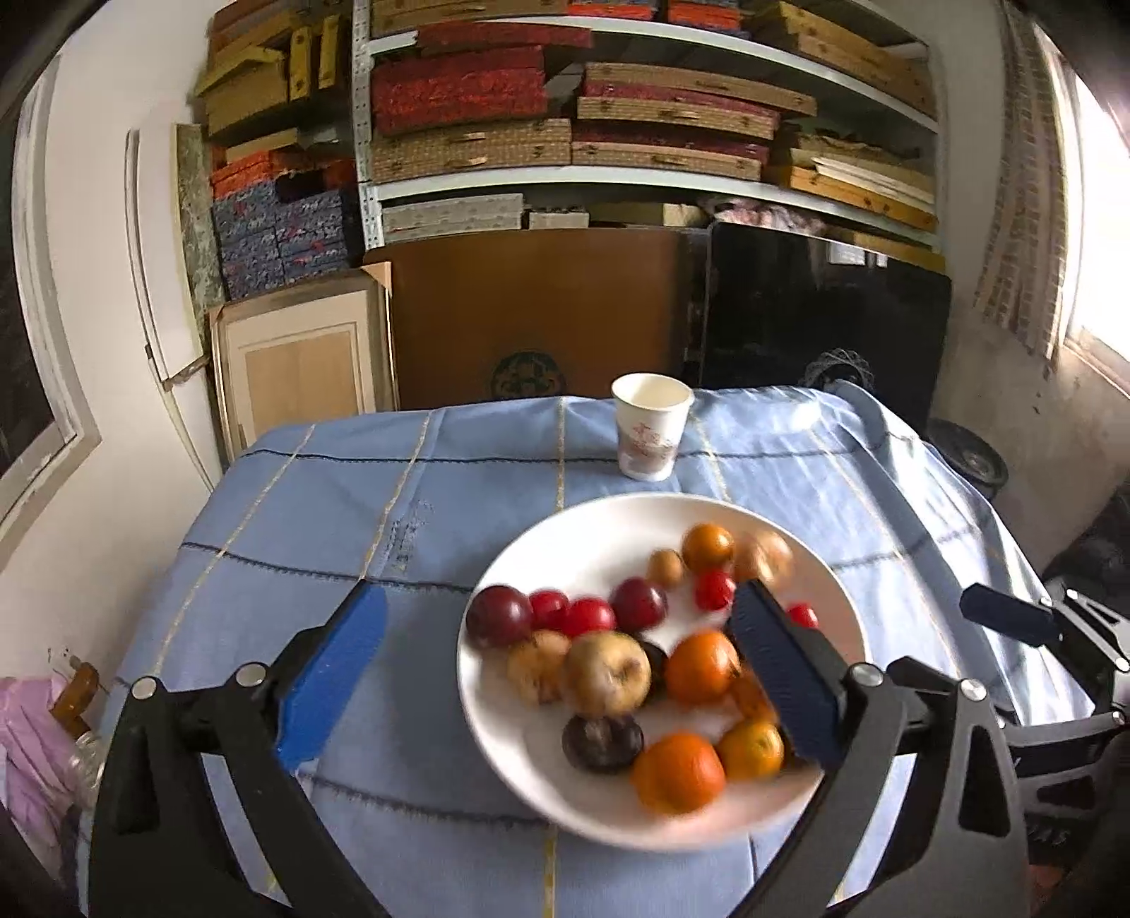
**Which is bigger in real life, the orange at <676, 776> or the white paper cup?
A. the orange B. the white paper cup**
B. the white paper cup

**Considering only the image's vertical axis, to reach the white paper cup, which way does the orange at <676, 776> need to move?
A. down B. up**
B. up

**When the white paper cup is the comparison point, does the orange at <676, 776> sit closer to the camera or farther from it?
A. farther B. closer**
B. closer

